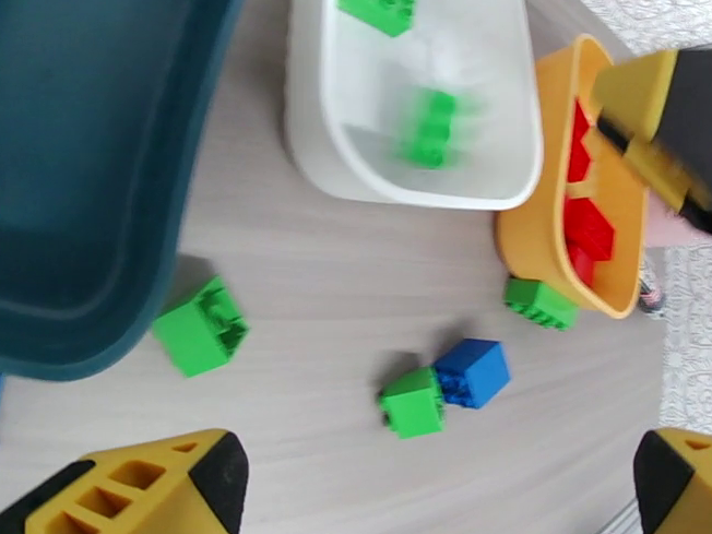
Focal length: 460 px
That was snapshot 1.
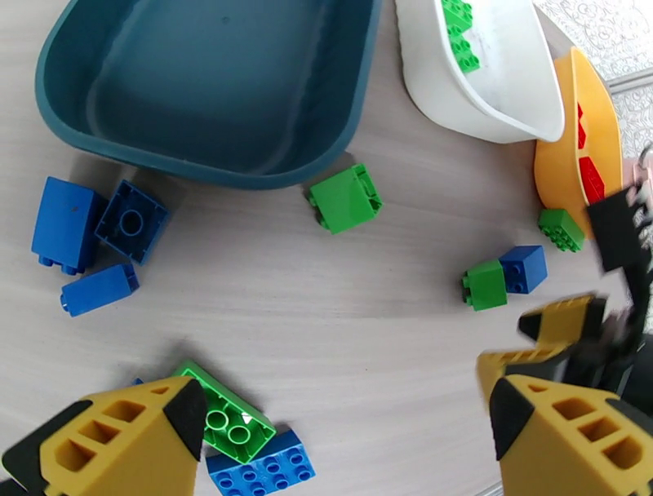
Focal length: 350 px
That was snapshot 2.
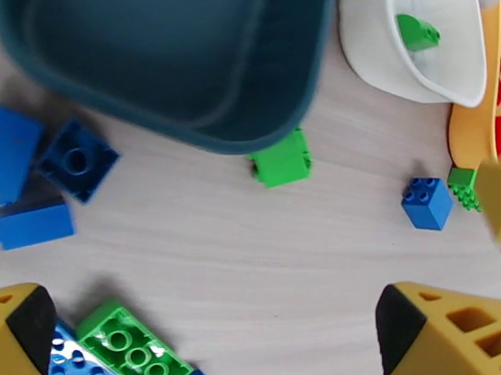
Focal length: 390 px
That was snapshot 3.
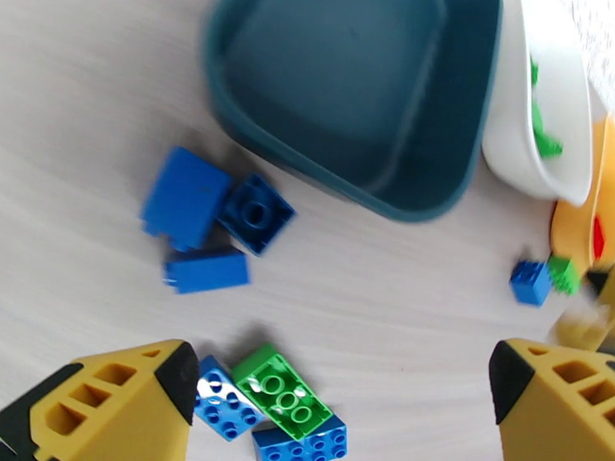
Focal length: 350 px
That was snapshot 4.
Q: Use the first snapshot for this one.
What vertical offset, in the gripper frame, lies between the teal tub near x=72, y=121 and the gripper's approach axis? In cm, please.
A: 6.5 up
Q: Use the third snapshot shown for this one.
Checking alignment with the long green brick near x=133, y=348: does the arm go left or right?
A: left
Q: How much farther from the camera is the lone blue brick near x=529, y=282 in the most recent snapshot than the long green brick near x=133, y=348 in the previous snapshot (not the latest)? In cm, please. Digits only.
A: 11.9
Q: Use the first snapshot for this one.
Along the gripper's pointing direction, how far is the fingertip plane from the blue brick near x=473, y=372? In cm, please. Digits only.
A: 16.0
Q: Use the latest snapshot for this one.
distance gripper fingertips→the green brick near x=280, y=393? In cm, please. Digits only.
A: 11.5
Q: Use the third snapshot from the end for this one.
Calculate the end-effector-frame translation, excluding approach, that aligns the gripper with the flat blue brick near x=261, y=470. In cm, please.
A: 4.7 to the left, then 11.5 down
